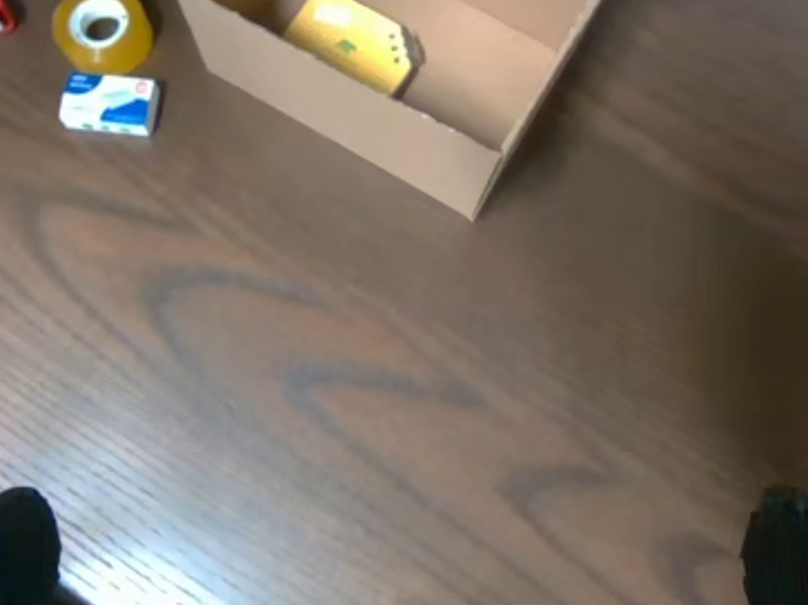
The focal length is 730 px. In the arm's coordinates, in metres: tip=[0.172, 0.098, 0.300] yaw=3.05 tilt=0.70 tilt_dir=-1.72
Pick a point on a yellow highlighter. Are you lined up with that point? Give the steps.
Yellow highlighter: pixel (363, 45)
Where the gripper would land, going straight down: (366, 495)
Offset right in the picture: about -0.005 m
Offset up in the picture: about 0.265 m
Picture right, in the arm's axes = (cos(yaw), sin(yaw)) = (cos(3.05), sin(3.05)) = (-0.996, 0.091)
Picture up, in the arm's axes = (-sin(yaw), cos(yaw)) = (-0.091, -0.996)
Move = offset right * picture right + offset up * picture up = -0.005 * (-0.996, 0.091) + 0.265 * (-0.091, -0.996) = (-0.019, -0.264) m
Target = tip + move = (0.172, 0.098) + (-0.019, -0.264) = (0.153, -0.166) m
Distance to move = sqrt((-0.019)^2 + (-0.264)^2) = 0.265 m
Lined up (within 0.02 m)? 0.265 >= 0.02, so no
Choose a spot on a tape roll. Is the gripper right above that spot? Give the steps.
Tape roll: pixel (101, 27)
Where the gripper would land, going straight down: (366, 495)
Offset right in the picture: about -0.168 m
Offset up in the picture: about 0.277 m
Picture right, in the arm's axes = (cos(yaw), sin(yaw)) = (cos(3.05), sin(3.05)) = (-0.996, 0.091)
Picture up, in the arm's axes = (-sin(yaw), cos(yaw)) = (-0.091, -0.996)
Move = offset right * picture right + offset up * picture up = -0.168 * (-0.996, 0.091) + 0.277 * (-0.091, -0.996) = (0.142, -0.291) m
Target = tip + move = (0.172, 0.098) + (0.142, -0.291) = (0.314, -0.193) m
Distance to move = sqrt(0.142^2 + (-0.291)^2) = 0.324 m
Lined up (within 0.02 m)? 0.324 >= 0.02, so no
